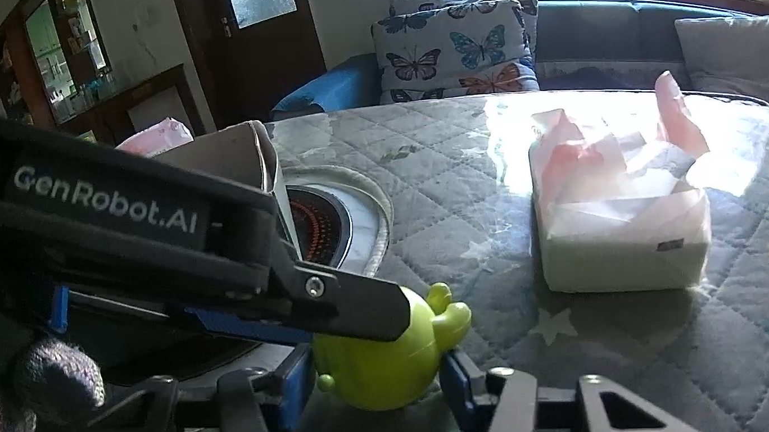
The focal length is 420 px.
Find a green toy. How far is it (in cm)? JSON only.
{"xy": [375, 376], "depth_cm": 12.1}
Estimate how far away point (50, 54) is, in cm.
291.8
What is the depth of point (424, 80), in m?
1.47
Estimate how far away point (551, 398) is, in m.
0.09
